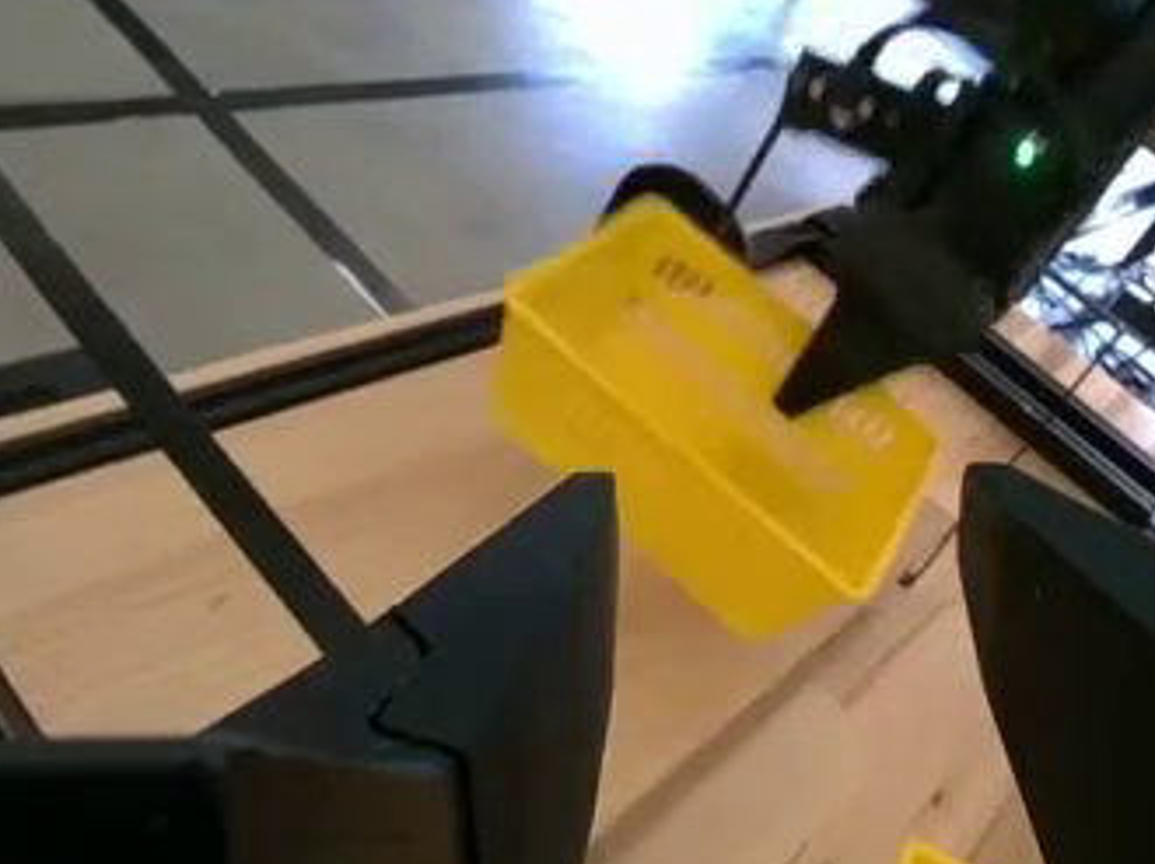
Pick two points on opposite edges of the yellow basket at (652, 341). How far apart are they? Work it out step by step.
Physical span ≈ 17.2 cm
Edge pixels: (533, 269), (884, 575)
Apparent span = √((884 − 533)² + (575 − 269)²) = 466 px
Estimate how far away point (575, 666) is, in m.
0.083
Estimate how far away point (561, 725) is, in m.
0.080
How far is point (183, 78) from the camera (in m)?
2.279
